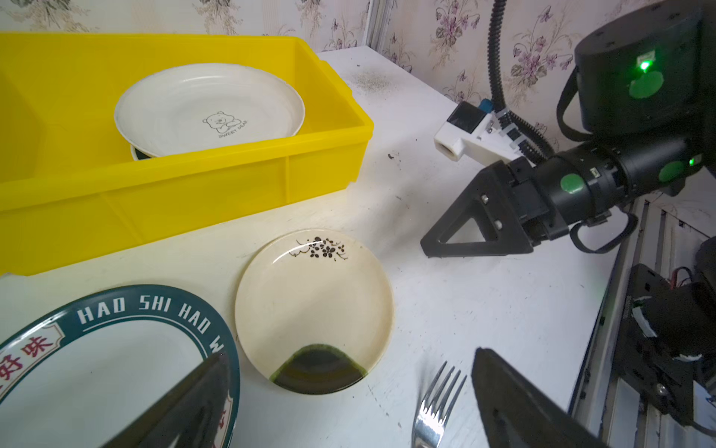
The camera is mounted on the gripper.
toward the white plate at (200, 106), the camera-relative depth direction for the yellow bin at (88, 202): farther
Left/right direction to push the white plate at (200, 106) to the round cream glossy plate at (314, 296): right.
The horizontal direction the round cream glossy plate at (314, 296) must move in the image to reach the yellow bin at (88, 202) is left.
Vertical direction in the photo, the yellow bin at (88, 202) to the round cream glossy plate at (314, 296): down.
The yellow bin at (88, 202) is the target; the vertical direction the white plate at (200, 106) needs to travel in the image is down.
